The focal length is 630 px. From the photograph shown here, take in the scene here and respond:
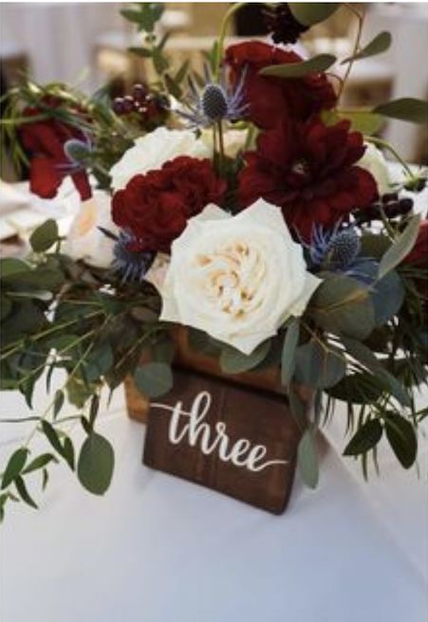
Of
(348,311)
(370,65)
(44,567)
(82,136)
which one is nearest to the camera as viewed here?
(348,311)

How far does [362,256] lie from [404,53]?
224 centimetres

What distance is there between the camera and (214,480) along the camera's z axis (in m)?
0.59

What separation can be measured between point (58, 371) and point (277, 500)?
0.29m

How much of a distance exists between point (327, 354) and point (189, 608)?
232mm

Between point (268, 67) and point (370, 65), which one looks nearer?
point (268, 67)

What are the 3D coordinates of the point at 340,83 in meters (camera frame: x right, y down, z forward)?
(0.11, -0.19, 0.53)

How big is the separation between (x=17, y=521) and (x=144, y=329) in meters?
0.21

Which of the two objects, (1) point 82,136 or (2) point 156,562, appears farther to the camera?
(1) point 82,136

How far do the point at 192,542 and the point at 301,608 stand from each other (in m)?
0.11

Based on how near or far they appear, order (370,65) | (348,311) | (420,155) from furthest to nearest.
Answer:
(370,65) > (420,155) > (348,311)

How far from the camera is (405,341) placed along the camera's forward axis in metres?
0.53

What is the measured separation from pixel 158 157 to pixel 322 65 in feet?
0.47

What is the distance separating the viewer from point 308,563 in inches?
20.7

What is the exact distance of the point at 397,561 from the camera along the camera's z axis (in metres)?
0.53

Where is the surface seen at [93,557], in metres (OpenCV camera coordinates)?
(-0.10, 0.21, 0.53)

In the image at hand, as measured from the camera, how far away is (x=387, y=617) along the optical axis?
49 centimetres

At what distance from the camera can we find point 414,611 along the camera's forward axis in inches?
19.3

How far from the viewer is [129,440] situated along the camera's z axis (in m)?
0.65

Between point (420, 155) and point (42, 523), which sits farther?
point (420, 155)

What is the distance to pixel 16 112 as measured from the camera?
2.31ft

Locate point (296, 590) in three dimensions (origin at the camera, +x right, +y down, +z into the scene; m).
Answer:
(0.07, 0.22, 0.51)

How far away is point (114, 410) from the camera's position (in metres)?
0.69
